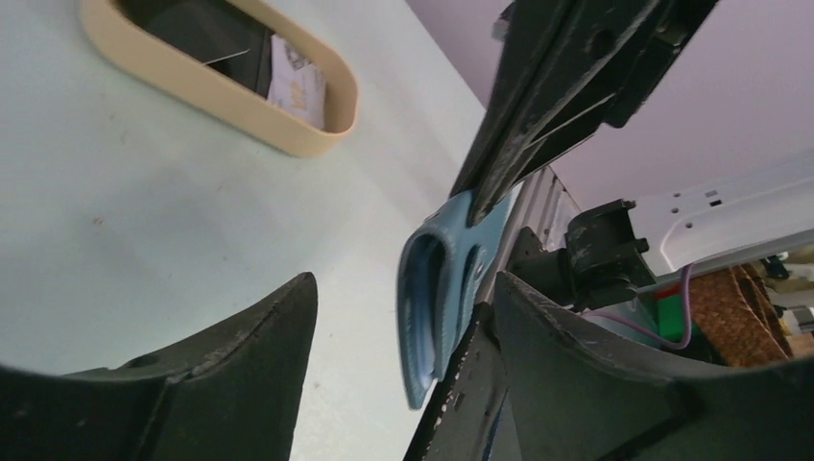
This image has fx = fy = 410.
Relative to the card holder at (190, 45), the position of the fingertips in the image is lower.
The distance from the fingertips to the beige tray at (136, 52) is 23.2 cm.
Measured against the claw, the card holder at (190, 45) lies left.
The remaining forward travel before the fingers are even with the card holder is 19.1 cm.
